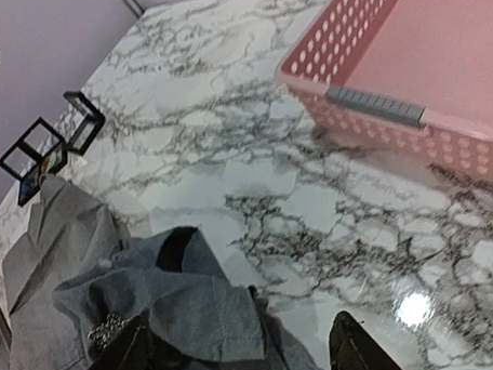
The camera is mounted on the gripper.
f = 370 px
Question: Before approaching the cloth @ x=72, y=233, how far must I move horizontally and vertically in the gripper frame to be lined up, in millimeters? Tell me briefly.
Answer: Move the gripper 185 mm left and 166 mm down.

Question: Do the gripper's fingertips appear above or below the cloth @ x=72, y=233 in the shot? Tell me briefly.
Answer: The gripper's fingertips appear below the cloth @ x=72, y=233 in the shot.

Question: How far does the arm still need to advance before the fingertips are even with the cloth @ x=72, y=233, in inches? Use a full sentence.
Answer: To be level with the cloth @ x=72, y=233, the gripper must still advance 9.5 in.

